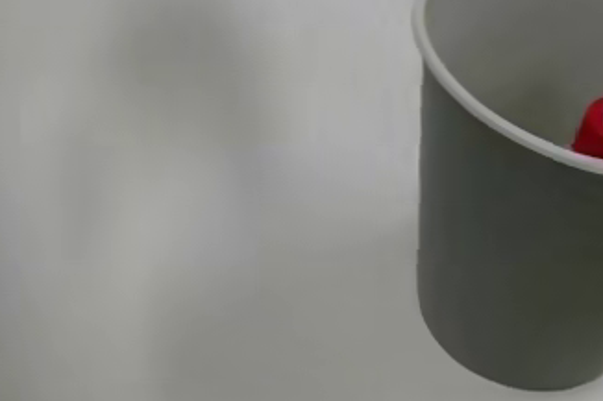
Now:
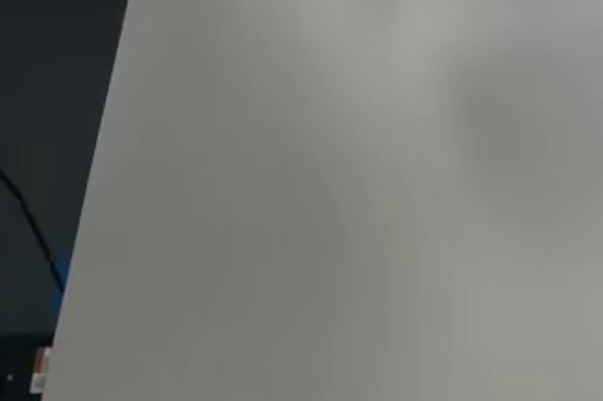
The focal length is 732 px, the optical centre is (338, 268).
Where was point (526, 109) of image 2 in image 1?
[238, 348]
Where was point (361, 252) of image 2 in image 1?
out of view
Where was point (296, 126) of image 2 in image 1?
out of view
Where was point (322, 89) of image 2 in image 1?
[17, 347]
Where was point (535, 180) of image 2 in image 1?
out of view
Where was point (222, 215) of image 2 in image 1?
out of view
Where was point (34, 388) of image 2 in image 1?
out of view
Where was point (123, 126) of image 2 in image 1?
out of view
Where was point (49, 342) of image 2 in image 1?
out of view
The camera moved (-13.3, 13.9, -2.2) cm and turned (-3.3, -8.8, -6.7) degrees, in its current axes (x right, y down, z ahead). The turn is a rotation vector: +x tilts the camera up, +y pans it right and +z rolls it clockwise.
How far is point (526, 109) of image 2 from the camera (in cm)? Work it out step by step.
Match in image 1: (238, 348)
Lens distortion: small
Without the rotation = (238, 348) rotated by (3.3, 8.8, 6.7) degrees = (345, 299)
Disparity in y = 299 − 109 = 190 px
Pixels from centre = 299 − 268 = 31 px
Depth = (focal length × move down − pixels from centre × move ahead) / disparity = (732 × 13.9 − 31 × (-2.2)) / 190 = (10174.8 − (-68.2)) / 190 = 10243 / 190 = 53.9 cm
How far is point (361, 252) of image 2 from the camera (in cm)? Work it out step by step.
Match in image 1: out of view, so can't triangulate
Depth ≈ 46.4 cm
